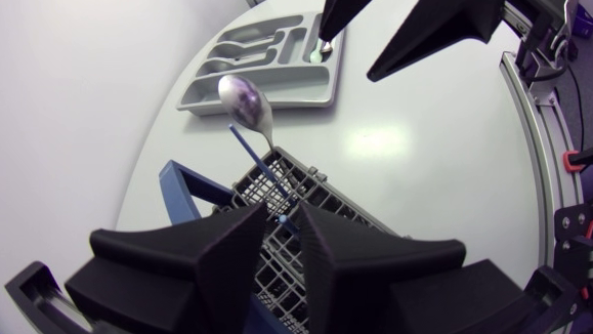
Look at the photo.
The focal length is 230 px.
farther-by the spot at pixel (330, 31) vs the spot at pixel (358, 261) - 0.090 metres
z offset the spot at pixel (401, 74) from the spot at pixel (411, 142) - 0.049 metres
farther target (the spot at pixel (393, 101), the spot at pixel (183, 213)) - the spot at pixel (393, 101)
the spot at pixel (379, 45) observed depth - 0.395 metres
true distance the spot at pixel (330, 31) to the spot at pixel (411, 142) - 0.229 metres
